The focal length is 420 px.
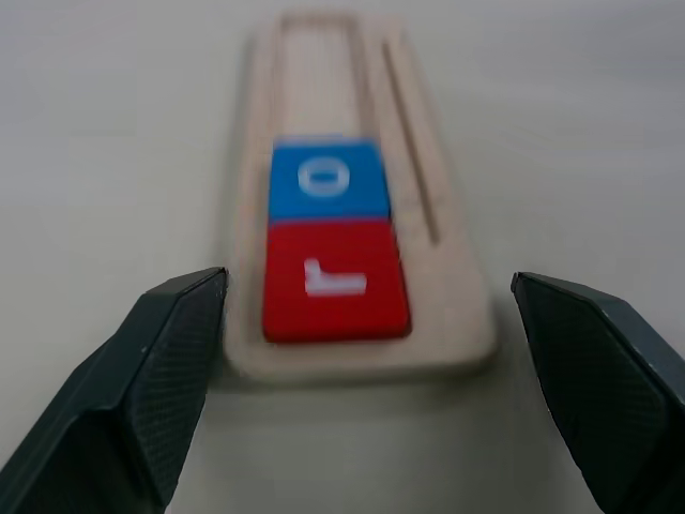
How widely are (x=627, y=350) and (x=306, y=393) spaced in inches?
2.47

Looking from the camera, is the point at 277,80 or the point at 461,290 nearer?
the point at 461,290

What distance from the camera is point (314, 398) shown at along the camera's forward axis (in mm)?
95

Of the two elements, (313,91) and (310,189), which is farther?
(313,91)

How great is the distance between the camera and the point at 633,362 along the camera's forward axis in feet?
0.204

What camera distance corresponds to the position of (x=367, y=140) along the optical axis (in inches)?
4.90

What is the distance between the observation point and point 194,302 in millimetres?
78

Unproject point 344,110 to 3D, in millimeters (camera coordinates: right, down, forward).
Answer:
(1, -53, 150)

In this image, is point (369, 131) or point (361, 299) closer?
point (361, 299)

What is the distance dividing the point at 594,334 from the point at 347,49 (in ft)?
0.486

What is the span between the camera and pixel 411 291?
0.096m

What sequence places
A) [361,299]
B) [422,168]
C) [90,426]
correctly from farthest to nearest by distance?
[422,168] → [361,299] → [90,426]

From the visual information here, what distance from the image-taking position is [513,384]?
0.093 m

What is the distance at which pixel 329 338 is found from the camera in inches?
3.42

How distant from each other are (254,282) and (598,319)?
2.73 inches

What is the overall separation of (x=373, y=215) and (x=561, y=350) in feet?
0.165

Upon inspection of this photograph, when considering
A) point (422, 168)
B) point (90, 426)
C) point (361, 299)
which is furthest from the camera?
point (422, 168)

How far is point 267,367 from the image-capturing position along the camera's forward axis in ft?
0.288

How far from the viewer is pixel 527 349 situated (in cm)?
9.7

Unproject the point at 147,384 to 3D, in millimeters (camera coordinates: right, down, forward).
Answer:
(-28, 18, 61)

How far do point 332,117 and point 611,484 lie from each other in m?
0.122

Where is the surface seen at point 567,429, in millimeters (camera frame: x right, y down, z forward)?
(42, 32, 77)

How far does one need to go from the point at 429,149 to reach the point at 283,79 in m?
0.061
